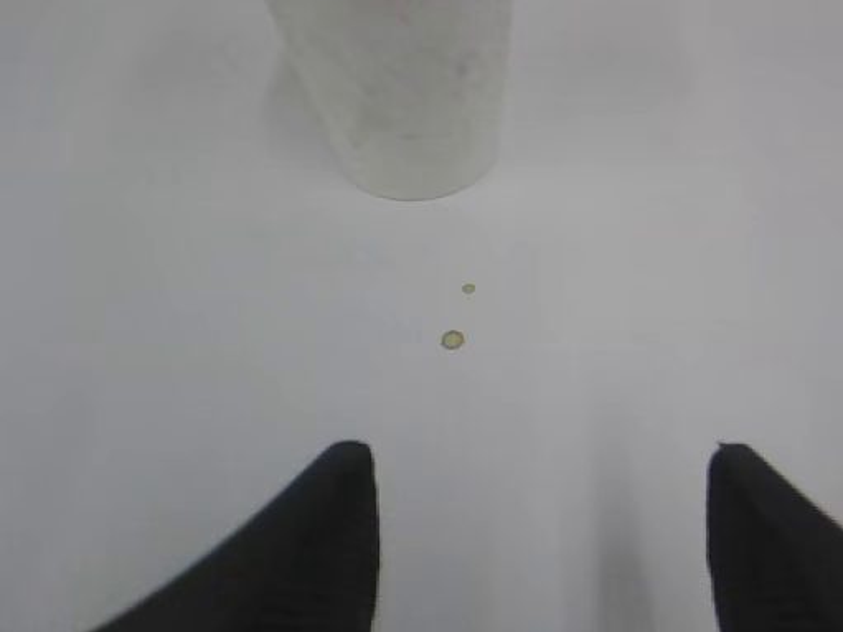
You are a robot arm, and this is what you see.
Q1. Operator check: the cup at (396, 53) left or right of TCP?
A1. Left

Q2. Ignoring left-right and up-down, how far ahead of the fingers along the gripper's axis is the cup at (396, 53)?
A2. Around 0.108 meters

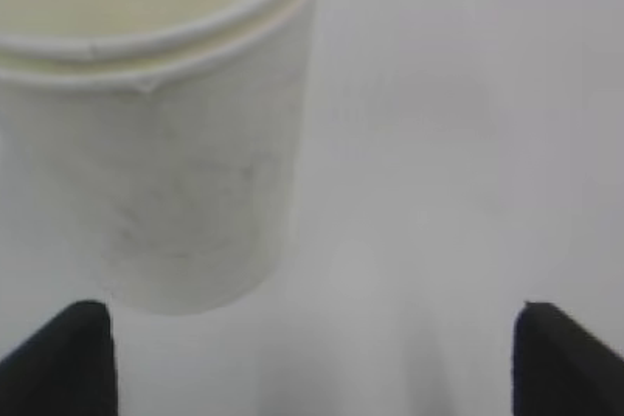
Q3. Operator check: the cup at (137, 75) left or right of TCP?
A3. Left

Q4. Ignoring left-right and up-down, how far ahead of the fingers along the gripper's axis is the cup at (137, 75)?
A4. Around 0.015 meters

